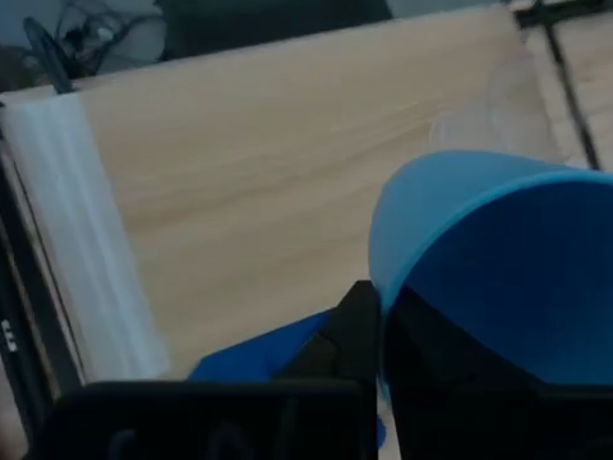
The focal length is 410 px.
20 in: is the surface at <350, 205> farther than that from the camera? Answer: No.
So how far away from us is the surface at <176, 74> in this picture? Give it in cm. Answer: About 30.3 cm.
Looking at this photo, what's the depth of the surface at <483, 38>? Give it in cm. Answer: About 34.4 cm.
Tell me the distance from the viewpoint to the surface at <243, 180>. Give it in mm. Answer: About 304 mm.
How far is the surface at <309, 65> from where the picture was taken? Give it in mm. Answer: About 318 mm.
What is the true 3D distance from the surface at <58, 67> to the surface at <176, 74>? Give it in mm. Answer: About 179 mm.
